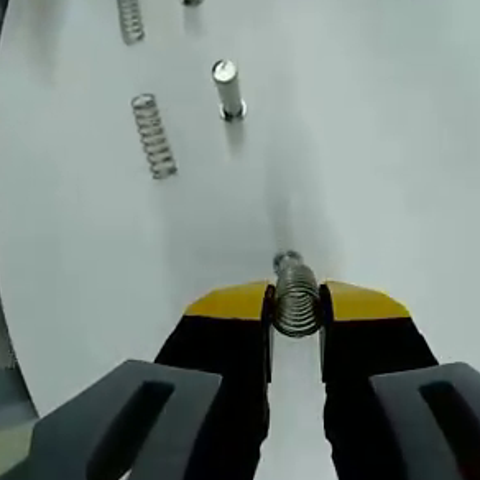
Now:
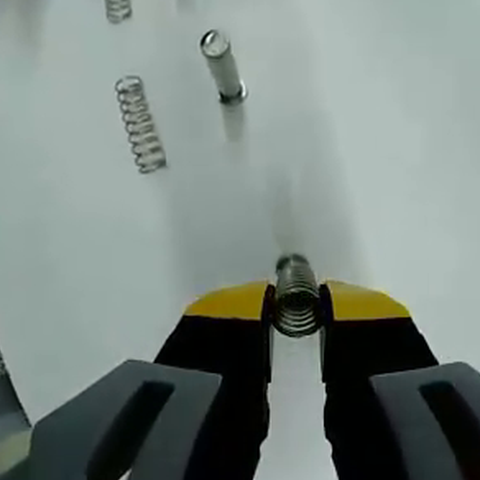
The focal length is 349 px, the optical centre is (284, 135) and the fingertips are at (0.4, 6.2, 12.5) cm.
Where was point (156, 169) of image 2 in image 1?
[168, 176]
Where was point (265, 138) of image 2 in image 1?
[264, 152]
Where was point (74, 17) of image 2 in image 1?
[89, 36]
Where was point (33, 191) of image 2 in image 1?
[50, 195]
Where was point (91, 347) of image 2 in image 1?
[96, 342]
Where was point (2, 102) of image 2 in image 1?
[20, 116]
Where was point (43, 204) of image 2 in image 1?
[59, 207]
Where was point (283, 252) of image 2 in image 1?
[279, 252]
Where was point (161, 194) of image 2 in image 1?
[168, 200]
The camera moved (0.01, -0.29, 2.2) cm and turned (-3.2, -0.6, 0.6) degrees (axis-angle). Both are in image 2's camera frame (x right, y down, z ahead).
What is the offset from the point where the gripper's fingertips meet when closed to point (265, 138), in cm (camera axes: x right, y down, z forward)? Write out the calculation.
Match in image 1: (264, 152)
Lens distortion: small
Without the rotation = (264, 152) rotated by (3.2, 0.6, -0.6) degrees = (268, 133)
Shift in y = 133 - 138 = -5 px, too small to triangulate
Depth ≈ 17.8 cm
Right of the camera = (x - centre x) × depth / focal length = (265 - 284) × 17.8 / 349 = -1.0 cm
Down from the camera = (y - centre y) × depth / focal length = (138 - 135) × 17.8 / 349 = 0.2 cm
From the fingertips = (right, down, depth) - fingertips = (-1.0, 0.2, 17.8) - (0.4, 6.2, 12.5) = (-1.4, -6.0, 5.3) cm
Would the fingertips close on that exact spot? no
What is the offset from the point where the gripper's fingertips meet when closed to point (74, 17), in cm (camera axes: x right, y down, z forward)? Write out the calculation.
Match in image 1: (89, 36)
Lens distortion: too large to triangulate
Depth ≈ 19.4 cm
Right of the camera ≈ -14.1 cm
Down from the camera ≈ -8.0 cm
From the fingertips = (right, down, depth) - fingertips = (-14.1, -8.0, 19.4) - (0.4, 6.2, 12.5) = (-14.5, -14.2, 6.9) cm
Would the fingertips close on that exact spot? no
